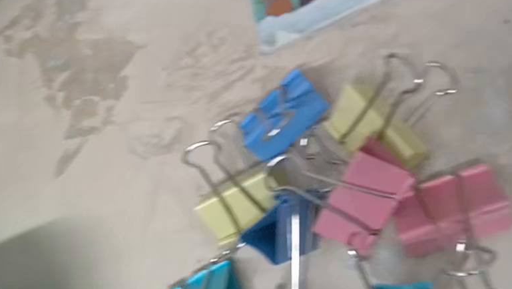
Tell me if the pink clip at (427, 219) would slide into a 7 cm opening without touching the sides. Yes.
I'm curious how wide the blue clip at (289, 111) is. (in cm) Around 3.3 cm across.
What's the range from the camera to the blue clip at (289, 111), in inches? About 10.6 in.
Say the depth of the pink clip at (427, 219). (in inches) Approximately 8.6 in.
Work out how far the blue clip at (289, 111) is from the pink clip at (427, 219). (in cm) It's about 9.6 cm.
